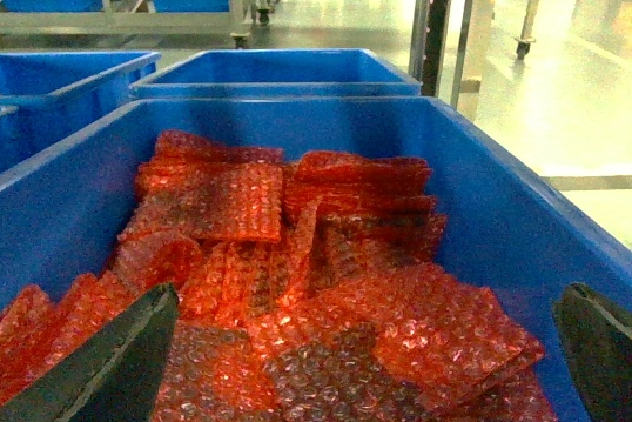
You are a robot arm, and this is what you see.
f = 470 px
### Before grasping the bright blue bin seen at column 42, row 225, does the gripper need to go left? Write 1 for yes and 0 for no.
1

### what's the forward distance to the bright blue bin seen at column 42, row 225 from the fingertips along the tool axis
approx. 0.190 meters

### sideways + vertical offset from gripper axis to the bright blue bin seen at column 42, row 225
left 0.205 meters; down 0.113 meters

